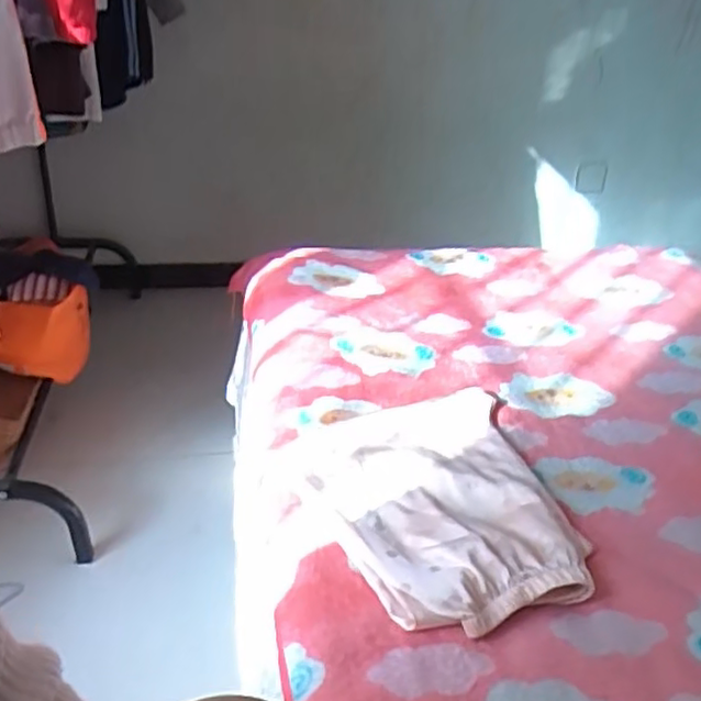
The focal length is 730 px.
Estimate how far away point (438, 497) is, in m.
0.808
